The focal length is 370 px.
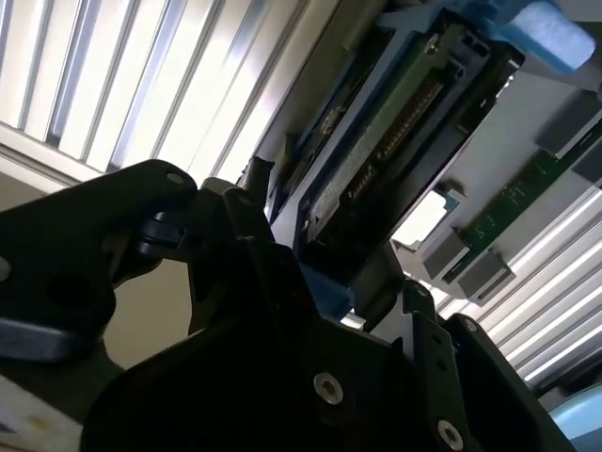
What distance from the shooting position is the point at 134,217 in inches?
3.40

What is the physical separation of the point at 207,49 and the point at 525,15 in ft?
0.625

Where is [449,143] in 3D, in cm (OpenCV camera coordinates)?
(3.4, -1.8, 8.4)

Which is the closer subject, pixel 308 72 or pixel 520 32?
pixel 520 32

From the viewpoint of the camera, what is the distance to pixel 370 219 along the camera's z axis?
0.321 feet

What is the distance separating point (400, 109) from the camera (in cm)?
8.7

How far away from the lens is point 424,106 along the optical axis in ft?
0.269

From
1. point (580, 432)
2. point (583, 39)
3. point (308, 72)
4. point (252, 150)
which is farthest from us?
point (580, 432)

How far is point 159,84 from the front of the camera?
0.743ft

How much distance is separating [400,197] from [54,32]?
0.230 metres

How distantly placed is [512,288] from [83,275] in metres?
0.323

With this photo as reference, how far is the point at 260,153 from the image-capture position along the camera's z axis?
9.51 inches

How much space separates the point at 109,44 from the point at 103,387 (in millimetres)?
218

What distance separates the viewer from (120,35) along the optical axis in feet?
0.698

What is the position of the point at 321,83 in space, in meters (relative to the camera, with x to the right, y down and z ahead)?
(0.013, -0.082, 0.218)

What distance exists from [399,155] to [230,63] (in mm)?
166

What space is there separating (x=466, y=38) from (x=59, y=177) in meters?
0.279

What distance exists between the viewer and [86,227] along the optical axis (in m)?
0.076

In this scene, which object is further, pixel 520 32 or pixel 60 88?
pixel 60 88

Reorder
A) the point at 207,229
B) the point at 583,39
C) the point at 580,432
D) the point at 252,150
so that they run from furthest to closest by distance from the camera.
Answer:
the point at 580,432 → the point at 252,150 → the point at 207,229 → the point at 583,39

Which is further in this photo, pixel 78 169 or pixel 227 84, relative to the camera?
pixel 78 169

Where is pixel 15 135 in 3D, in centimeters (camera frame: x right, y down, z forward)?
(-19.0, -6.0, 24.6)

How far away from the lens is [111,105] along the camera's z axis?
23.4 cm
